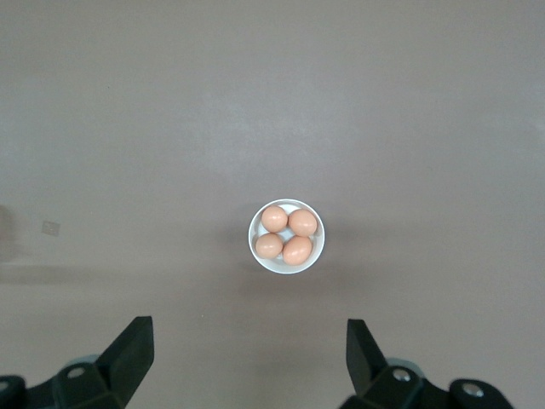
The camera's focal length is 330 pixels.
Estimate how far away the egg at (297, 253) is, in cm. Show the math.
Physical span ≈ 4.4 cm
Edge pixels: (297, 236), (297, 264)
Span in pixels = 264 − 236 = 28 px
Distance from the camera = focal length × physical span / span in pixels = 330 × 4.4 / 28 = 51.9 cm
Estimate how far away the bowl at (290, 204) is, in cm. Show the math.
Physical span ≈ 12.0 cm
Edge pixels: (286, 198), (286, 273)
Span in pixels = 273 − 198 = 75 px
Distance from the camera = focal length × physical span / span in pixels = 330 × 12.0 / 75 = 52.8 cm
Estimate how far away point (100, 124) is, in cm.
55.0
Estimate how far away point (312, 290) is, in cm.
57.5
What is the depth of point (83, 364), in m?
0.113
